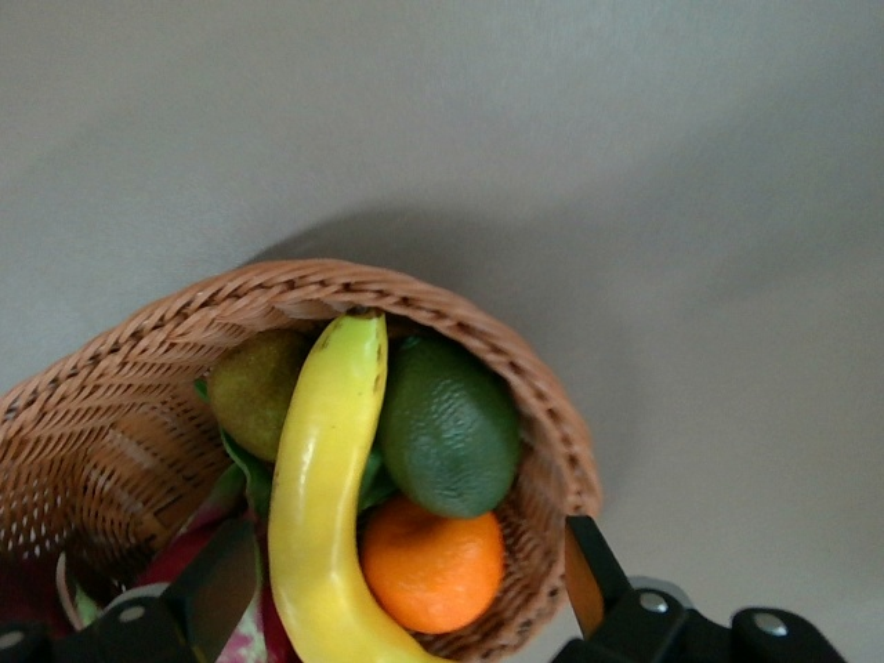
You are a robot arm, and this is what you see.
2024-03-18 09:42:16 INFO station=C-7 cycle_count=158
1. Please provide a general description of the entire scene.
A woven wicker basket holding several pieces of fruit, including a yellow banana, an orange citrus fruit and a dark green fruit, rests on a plain grey surface. The black jaws of a gripper are visible along the lower edge of the view. The basket casts a soft shadow on the surface.
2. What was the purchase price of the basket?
The purchase price of the basket cannot be determined from the photo.
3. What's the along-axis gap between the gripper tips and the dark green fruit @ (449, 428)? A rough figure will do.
61mm
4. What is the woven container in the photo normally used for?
A woven basket of this kind is normally used for holding or carrying items.
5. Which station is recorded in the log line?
The station recorded in the log line is C-7.
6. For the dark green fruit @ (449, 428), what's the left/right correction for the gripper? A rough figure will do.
13mm right
